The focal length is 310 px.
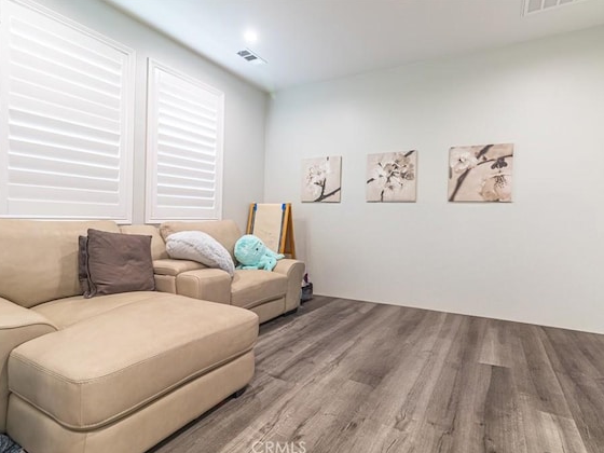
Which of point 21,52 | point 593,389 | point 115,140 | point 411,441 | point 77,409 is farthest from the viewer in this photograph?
point 115,140

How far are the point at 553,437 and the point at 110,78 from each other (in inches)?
152

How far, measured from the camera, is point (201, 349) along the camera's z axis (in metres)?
1.45

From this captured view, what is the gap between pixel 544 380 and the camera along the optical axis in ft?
6.34

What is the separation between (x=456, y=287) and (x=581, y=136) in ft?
6.02

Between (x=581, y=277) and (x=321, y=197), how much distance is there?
282 centimetres

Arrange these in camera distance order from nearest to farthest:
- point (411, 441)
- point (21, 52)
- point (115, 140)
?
1. point (411, 441)
2. point (21, 52)
3. point (115, 140)

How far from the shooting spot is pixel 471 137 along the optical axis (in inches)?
128

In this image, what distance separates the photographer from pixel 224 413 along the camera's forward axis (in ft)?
5.21

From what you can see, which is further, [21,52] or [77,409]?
[21,52]

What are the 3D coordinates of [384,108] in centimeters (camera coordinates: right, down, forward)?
(101, -143, 373)

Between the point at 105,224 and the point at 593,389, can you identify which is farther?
the point at 105,224

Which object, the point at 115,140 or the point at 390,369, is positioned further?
the point at 115,140

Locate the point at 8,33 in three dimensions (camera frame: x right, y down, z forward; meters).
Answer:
(-1.98, -1.30, 2.17)

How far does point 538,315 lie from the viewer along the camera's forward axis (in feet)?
9.74

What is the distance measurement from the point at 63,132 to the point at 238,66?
205 centimetres

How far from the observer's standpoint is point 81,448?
1.09m

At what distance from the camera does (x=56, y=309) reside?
72.3 inches

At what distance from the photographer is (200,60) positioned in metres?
3.54

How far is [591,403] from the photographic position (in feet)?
5.48

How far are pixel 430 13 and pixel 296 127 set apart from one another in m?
2.12

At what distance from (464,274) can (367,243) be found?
113 cm

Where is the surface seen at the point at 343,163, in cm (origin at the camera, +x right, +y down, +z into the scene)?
(54, -81, 399)
